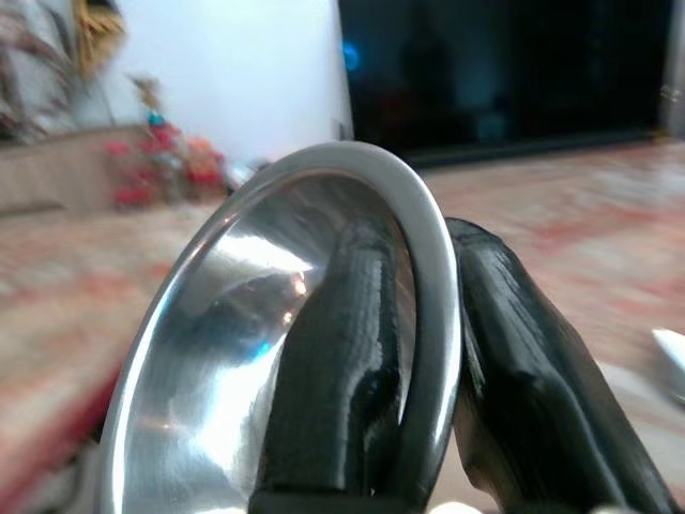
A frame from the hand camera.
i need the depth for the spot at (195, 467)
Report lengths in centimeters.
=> about 13.6 centimeters
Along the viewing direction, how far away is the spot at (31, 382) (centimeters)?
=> about 36.2 centimeters
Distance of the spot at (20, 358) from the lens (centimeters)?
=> about 40.5 centimeters
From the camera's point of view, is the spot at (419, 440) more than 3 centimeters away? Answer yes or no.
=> yes
